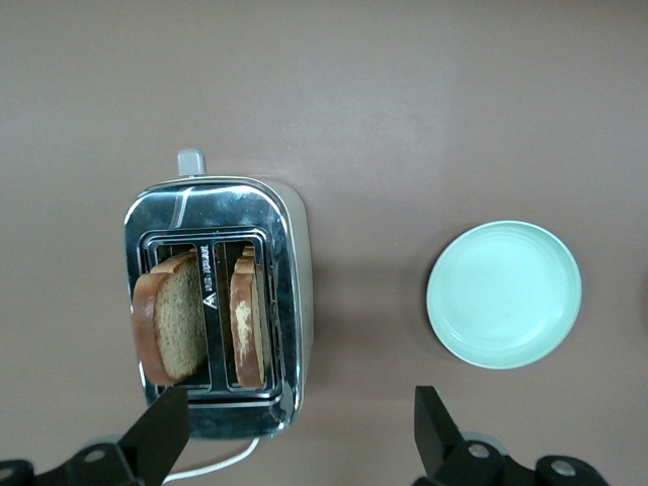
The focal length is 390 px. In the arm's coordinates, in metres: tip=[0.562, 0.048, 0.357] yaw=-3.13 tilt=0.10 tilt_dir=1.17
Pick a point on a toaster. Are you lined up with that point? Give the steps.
Toaster: at (210, 217)
Spot straight below the gripper: (330, 246)
Gap right in the image ≈ -0.096 m
Gap up in the image ≈ 0.058 m
Image right, in the arm's axes = (cos(yaw), sin(yaw)) = (cos(-3.13), sin(-3.13)) = (-1.000, -0.012)
Image up, in the arm's axes = (-sin(yaw), cos(yaw)) = (0.012, -1.000)
Move = gap right · image right + gap up · image up = -0.096 · (-1.000, -0.012) + 0.058 · (0.012, -1.000) = (0.097, -0.057) m
Target = tip + move = (0.562, 0.048) + (0.097, -0.057) = (0.659, -0.009) m
Length of the move = √(0.097² + (-0.057)²) = 0.113 m
Lined up (within 0.02 m)? 0.113 ≥ 0.02, so no
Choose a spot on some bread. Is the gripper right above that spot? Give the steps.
Bread: at (248, 323)
Spot straight below the gripper: (330, 246)
Gap right in the image ≈ -0.057 m
Gap up in the image ≈ -0.021 m
Image right, in the arm's axes = (cos(yaw), sin(yaw)) = (cos(-3.13), sin(-3.13)) = (-1.000, -0.012)
Image up, in the arm's axes = (-sin(yaw), cos(yaw)) = (0.012, -1.000)
Move = gap right · image right + gap up · image up = -0.057 · (-1.000, -0.012) + (-0.021) · (0.012, -1.000) = (0.057, 0.022) m
Target = tip + move = (0.562, 0.048) + (0.057, 0.022) = (0.619, 0.070) m
Length of the move = √(0.057² + 0.022²) = 0.061 m
Lined up (within 0.02 m)? 0.061 ≥ 0.02, so no
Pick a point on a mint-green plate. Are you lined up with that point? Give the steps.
Mint-green plate: at (504, 289)
Spot straight below the gripper: (330, 246)
Gap right in the image ≈ 0.231 m
Gap up in the image ≈ -0.061 m
Image right, in the arm's axes = (cos(yaw), sin(yaw)) = (cos(-3.13), sin(-3.13)) = (-1.000, -0.012)
Image up, in the arm's axes = (-sin(yaw), cos(yaw)) = (0.012, -1.000)
Move = gap right · image right + gap up · image up = 0.231 · (-1.000, -0.012) + (-0.061) · (0.012, -1.000) = (-0.232, 0.058) m
Target = tip + move = (0.562, 0.048) + (-0.232, 0.058) = (0.330, 0.106) m
Length of the move = √((-0.232)² + 0.058²) = 0.239 m
Lined up (within 0.02 m)? 0.239 ≥ 0.02, so no
